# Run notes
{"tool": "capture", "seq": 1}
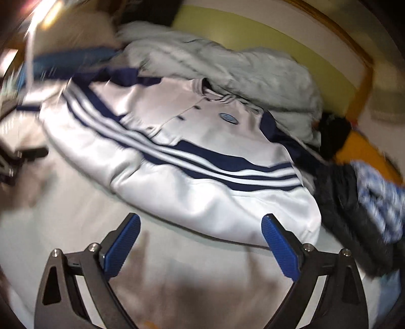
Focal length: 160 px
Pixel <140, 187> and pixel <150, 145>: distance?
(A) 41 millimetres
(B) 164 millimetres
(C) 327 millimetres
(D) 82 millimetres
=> D
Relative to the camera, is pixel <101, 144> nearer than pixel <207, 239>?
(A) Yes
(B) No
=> B
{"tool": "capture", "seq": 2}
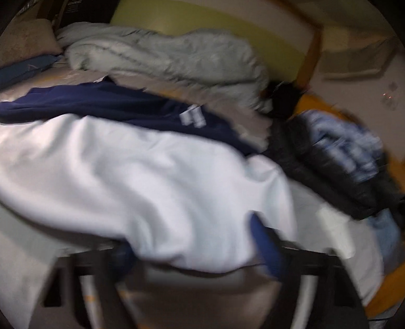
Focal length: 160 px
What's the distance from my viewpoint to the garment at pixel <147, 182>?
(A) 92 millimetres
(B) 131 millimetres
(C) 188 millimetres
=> B
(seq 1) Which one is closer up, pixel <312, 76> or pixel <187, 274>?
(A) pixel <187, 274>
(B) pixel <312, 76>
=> A
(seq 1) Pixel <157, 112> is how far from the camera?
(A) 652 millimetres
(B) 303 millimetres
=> B
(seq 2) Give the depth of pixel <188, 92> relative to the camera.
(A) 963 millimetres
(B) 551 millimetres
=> B
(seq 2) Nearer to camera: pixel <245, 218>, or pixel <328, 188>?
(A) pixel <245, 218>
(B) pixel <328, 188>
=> A
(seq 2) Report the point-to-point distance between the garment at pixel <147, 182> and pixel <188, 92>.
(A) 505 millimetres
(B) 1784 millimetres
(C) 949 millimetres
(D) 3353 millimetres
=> A
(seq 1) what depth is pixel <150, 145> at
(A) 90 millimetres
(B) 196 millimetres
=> B
